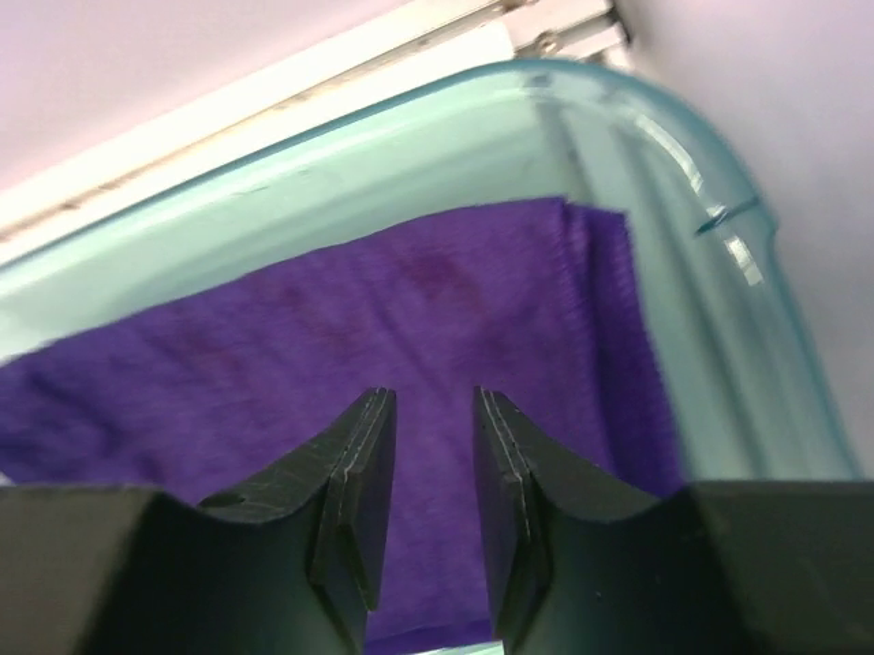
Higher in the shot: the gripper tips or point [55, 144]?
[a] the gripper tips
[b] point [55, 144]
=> b
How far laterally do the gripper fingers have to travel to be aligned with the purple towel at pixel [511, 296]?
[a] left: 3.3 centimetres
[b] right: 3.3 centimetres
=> b
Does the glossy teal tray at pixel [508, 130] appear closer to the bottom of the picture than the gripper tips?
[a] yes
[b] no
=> b
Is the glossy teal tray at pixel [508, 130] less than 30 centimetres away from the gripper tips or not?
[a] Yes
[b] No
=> a
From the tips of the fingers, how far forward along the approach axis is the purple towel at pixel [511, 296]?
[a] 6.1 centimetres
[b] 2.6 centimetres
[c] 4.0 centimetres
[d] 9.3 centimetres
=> a
